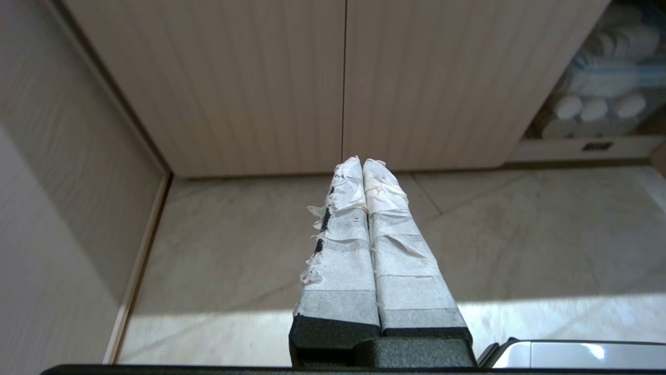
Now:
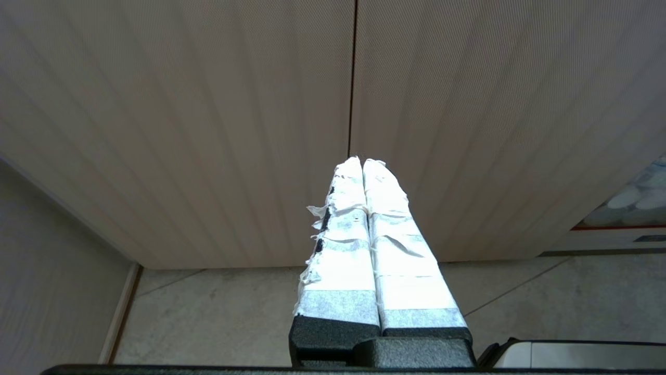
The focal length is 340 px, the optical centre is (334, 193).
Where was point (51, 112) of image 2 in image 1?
out of view
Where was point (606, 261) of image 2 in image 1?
[563, 174]
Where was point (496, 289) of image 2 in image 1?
[470, 194]
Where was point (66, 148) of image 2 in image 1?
[135, 33]
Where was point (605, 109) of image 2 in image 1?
out of view
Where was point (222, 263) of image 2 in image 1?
[240, 169]
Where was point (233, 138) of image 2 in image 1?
[259, 23]
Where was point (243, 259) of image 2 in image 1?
[258, 163]
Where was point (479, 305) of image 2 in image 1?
[455, 206]
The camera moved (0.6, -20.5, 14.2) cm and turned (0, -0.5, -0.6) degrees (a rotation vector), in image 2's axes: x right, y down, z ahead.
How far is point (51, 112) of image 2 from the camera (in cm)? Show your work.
Same point in image 1: out of view, so can't triangulate
Depth by eye ≈ 35.0 cm
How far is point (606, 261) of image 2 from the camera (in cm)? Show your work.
Same point in image 1: (563, 174)
Lens distortion: small
With the camera's turn undone = (563, 174) rotated by (0, 0.5, 0.6) degrees = (568, 176)
Disparity in y = 176 - 261 = -85 px
Pixels from centre = 176 - 193 = -17 px
Depth = (focal length · move down - pixels from centre · move ahead) / disparity = (340 · (-20.5) - (-17) · 14.2) / (-85) = (-6970 - (-241.4)) / (-85) = -6728.6 / (-85) = 79.2 cm
